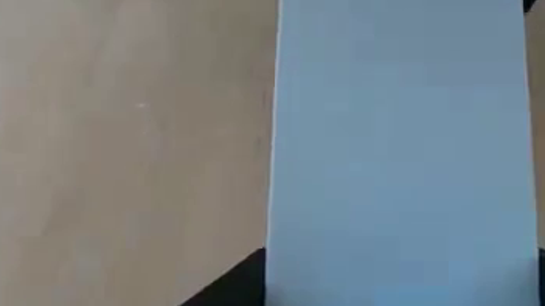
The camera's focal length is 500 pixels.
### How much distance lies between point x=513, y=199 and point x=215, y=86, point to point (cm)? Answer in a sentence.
Measured point to point, point x=513, y=199 and point x=215, y=86 are 10.3 centimetres apart.

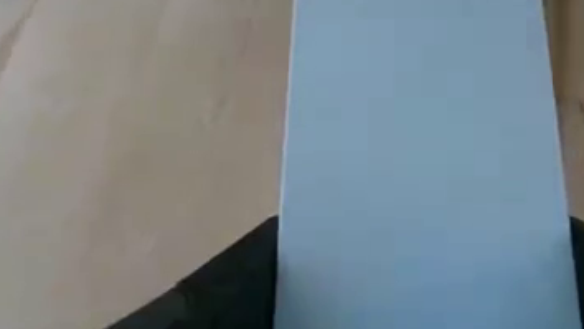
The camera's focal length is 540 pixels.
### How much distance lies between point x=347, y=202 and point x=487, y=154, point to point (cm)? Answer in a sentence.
Measured point to point, point x=347, y=202 and point x=487, y=154 are 2.5 centimetres apart.

